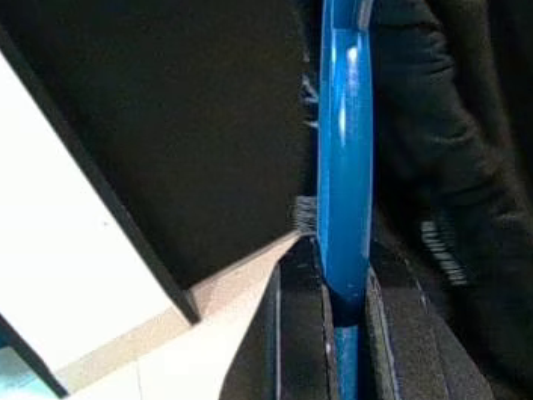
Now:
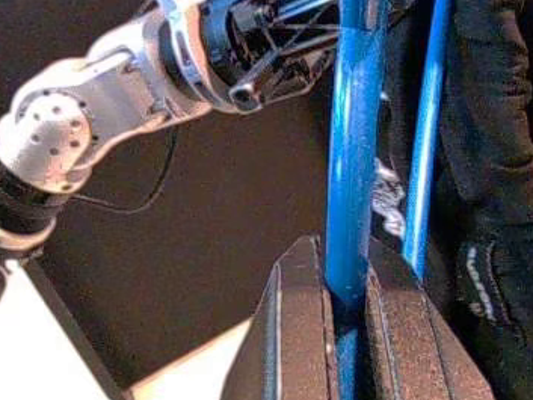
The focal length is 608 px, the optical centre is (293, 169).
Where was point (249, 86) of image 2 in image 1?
moved
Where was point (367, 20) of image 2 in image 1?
moved
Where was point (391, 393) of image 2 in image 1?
on the gripper
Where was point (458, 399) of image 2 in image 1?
on the gripper
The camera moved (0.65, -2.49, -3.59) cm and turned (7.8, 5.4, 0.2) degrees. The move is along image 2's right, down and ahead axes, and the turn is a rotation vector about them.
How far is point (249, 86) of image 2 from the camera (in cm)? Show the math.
In image 1: it moved, so can't triangulate
Estimated depth ≈ 27.5 cm
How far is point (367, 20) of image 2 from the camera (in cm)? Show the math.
In image 1: it moved, so can't triangulate
Estimated depth ≈ 7.6 cm
